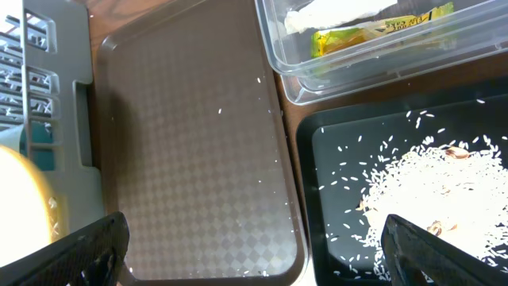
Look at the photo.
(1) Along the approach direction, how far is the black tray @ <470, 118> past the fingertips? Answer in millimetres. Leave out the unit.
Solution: 156
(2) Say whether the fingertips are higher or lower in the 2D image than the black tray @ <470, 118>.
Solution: lower
